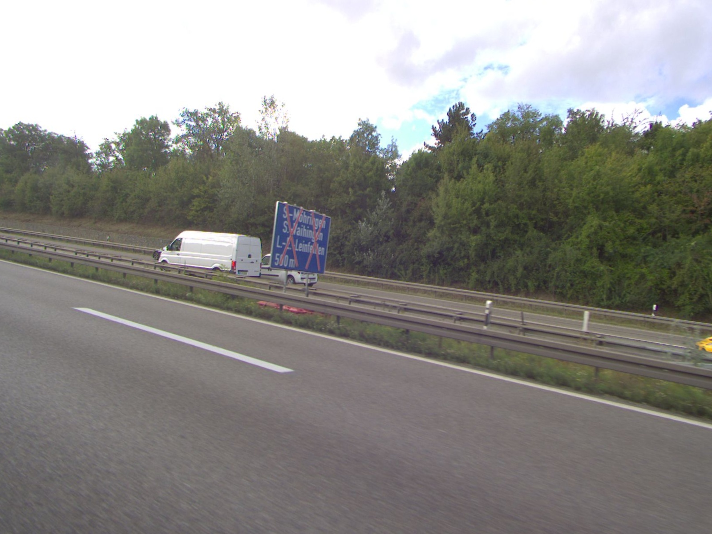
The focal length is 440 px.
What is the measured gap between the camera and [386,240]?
35798mm

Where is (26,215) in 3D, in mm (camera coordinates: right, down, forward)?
(-48270, -7243, 66494)

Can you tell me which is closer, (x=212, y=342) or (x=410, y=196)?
(x=212, y=342)

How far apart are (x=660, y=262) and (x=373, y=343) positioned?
23.2 meters

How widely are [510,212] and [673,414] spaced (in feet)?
85.6

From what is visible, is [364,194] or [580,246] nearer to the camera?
[580,246]

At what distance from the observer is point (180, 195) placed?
47.8m

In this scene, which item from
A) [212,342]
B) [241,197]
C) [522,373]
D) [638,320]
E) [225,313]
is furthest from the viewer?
[241,197]

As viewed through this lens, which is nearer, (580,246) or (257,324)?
(257,324)

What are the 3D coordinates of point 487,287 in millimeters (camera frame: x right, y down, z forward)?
(9119, 1362, 30156)

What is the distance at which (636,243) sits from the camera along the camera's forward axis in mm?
27982

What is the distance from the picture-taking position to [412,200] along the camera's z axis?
3793cm

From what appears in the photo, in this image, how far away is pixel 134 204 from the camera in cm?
5292

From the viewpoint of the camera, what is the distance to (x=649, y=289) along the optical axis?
991 inches

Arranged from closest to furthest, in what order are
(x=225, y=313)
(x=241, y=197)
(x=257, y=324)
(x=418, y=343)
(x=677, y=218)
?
(x=418, y=343)
(x=257, y=324)
(x=225, y=313)
(x=677, y=218)
(x=241, y=197)

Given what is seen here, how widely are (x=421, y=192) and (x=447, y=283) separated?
10.3 metres

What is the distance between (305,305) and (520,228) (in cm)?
2405

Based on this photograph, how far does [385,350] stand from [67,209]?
63.2m

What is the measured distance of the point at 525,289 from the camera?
28.6 m

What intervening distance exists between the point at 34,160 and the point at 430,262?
77.6 m

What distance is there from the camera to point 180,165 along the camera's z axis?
50.0 metres

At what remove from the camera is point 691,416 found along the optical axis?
6.86 metres

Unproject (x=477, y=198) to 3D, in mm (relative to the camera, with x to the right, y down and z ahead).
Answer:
(8669, -4642, 31011)
